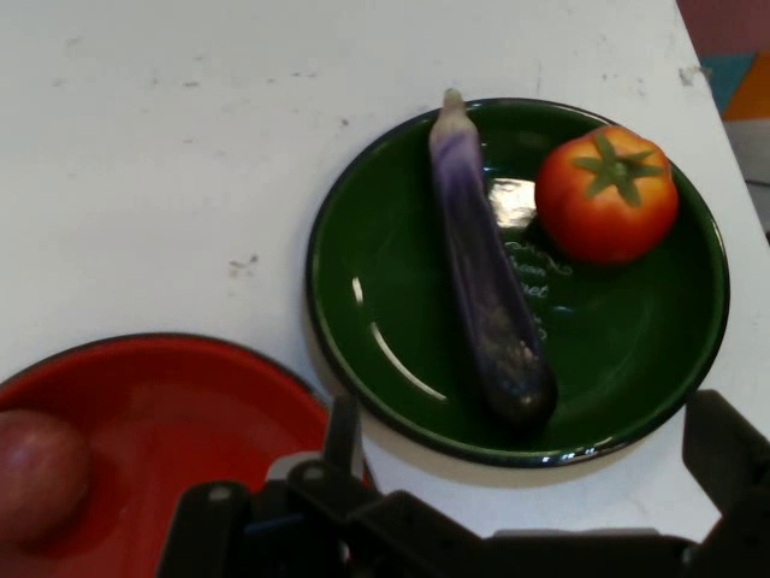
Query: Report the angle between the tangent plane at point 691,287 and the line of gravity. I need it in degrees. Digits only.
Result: 30
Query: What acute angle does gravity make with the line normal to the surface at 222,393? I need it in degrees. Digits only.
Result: 42
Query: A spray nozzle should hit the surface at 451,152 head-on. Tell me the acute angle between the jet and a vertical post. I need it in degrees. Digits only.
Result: 12
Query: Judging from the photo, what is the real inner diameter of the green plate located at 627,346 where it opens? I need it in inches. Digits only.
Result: 8.4
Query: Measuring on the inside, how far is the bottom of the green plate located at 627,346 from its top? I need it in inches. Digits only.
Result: 1.3
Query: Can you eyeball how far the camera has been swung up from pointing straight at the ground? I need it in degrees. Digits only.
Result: 28
